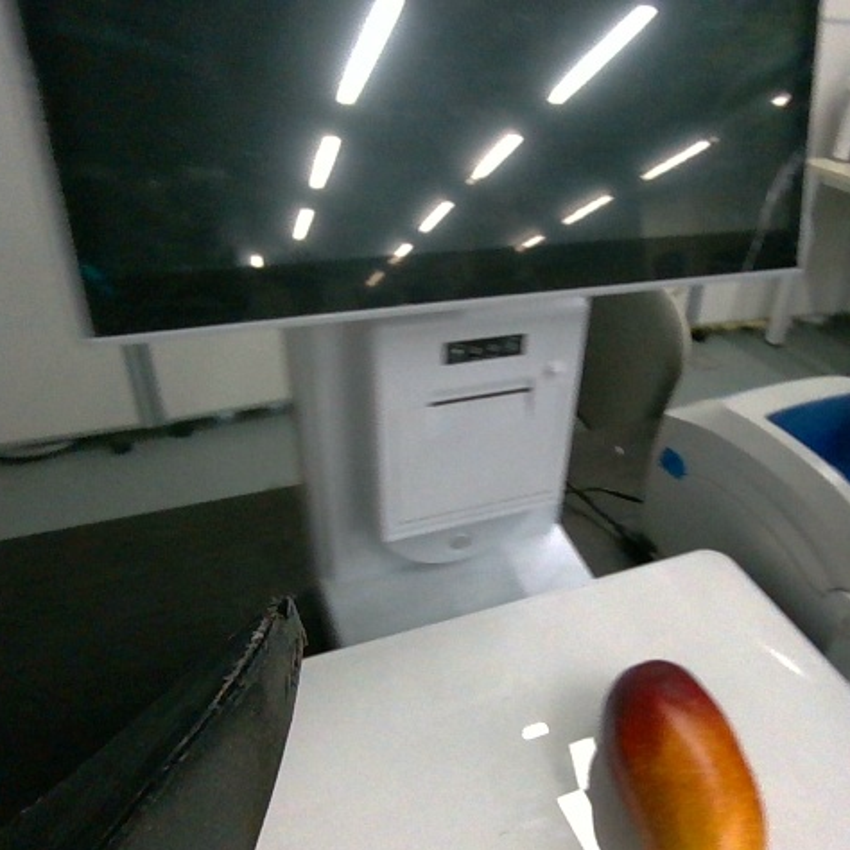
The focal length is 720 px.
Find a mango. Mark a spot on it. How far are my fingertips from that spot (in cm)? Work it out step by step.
Where the fingertips would meet: at (588, 607), depth ≈ 10.0 cm
Mango: at (684, 773), depth ≈ 31.1 cm
Ahead = object depth - fingertip depth = 31.1 - 10.0 = 21.1 cm
Right of the fingertips ≈ 6.0 cm
Down from the fingertips ≈ 12.1 cm
Straight-line distance = √(ahead² + right² + down²) = √(21.1² + 6.0² + 12.1²) = 25.1 cm
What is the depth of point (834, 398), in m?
0.546
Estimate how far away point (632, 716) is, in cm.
33.3
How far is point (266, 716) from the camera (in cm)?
8.7
